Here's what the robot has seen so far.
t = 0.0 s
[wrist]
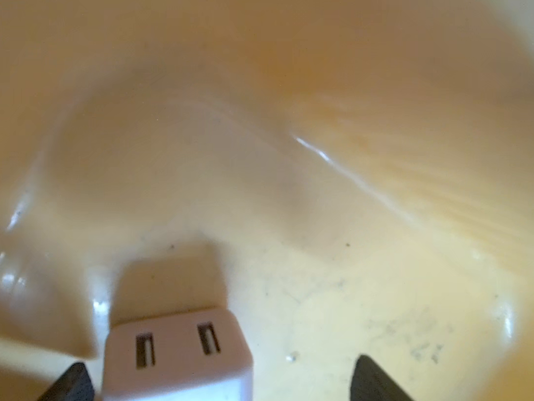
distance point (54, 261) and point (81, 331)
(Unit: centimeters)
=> 2.4 centimetres.
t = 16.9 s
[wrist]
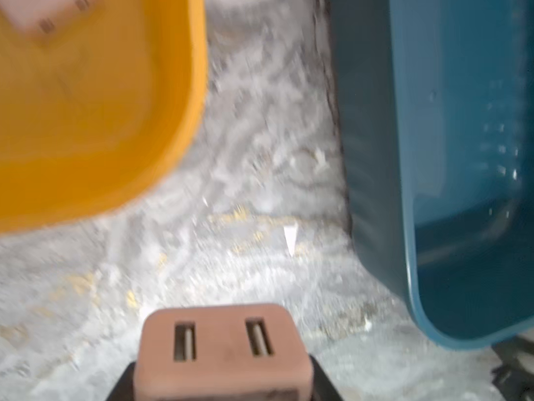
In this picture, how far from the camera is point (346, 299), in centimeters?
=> 24.1 centimetres.
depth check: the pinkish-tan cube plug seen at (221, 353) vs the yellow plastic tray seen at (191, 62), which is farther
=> The yellow plastic tray.
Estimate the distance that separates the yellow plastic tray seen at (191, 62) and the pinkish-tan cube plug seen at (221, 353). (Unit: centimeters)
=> 8.6 centimetres.
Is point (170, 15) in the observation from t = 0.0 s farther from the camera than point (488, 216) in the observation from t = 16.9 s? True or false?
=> False.
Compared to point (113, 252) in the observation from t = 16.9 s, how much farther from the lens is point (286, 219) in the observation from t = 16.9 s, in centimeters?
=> 3.5 centimetres.
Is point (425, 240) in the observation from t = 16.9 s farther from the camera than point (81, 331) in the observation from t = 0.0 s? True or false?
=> True.
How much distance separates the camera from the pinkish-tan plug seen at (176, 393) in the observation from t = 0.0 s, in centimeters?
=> 8.1 centimetres.
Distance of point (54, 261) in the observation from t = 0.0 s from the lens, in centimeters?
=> 8.3 centimetres.
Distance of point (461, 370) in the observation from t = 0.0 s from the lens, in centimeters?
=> 18.2 centimetres.
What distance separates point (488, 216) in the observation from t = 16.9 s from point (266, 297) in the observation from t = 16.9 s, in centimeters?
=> 17.6 centimetres.
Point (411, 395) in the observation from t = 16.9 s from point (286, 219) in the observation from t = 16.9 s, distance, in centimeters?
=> 18.5 centimetres.
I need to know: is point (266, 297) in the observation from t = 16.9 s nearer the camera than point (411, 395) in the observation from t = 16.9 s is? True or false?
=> True.
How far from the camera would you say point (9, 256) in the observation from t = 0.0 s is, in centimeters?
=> 7.8 centimetres.
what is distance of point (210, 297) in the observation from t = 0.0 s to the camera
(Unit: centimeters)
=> 10.7 centimetres.
